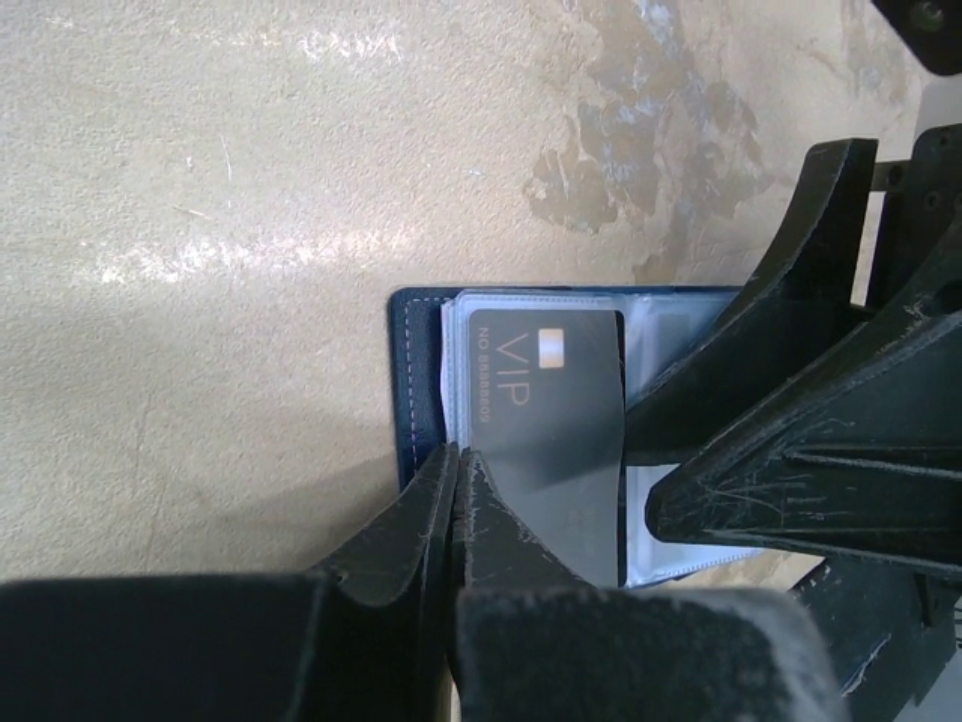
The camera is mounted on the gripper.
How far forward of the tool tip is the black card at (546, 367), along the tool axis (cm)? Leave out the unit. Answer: 2.7
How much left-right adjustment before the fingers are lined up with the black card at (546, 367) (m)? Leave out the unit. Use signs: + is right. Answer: 0.024
